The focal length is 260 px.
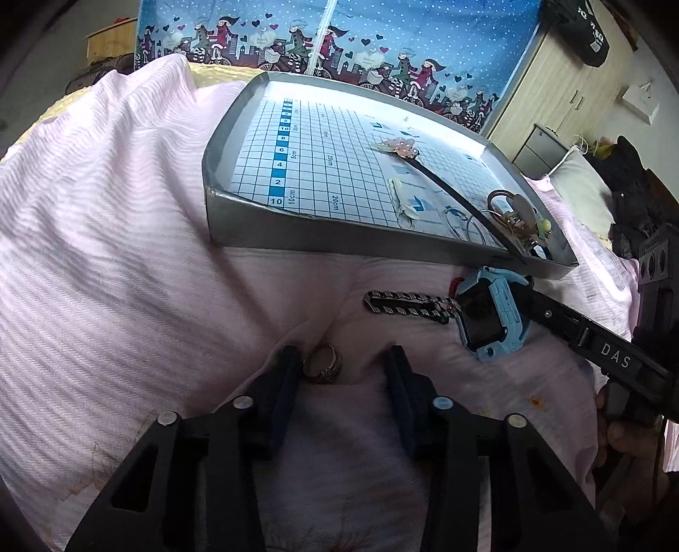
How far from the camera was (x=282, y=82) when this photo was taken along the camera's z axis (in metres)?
0.232

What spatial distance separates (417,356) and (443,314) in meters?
0.032

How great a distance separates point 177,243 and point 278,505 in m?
0.116

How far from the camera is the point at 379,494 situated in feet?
0.230

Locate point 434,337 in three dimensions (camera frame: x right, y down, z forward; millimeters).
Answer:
(50, 28, 132)

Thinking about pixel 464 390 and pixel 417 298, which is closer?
pixel 464 390

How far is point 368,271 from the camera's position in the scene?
14.2 centimetres

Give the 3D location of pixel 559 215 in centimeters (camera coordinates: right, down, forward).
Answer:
(32.2, -10.5, 27.3)

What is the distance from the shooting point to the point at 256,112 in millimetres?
205

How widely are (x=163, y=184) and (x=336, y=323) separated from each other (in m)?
0.123

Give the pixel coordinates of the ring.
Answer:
(323, 362)

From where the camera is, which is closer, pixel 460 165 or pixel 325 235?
pixel 325 235

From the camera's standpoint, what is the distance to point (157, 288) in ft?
0.297

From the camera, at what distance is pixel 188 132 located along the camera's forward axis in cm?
15.4

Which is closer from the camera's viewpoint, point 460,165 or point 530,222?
point 530,222

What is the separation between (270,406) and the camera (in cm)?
7.3

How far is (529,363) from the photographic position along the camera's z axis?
13.4cm

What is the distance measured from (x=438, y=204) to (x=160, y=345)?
21.7cm
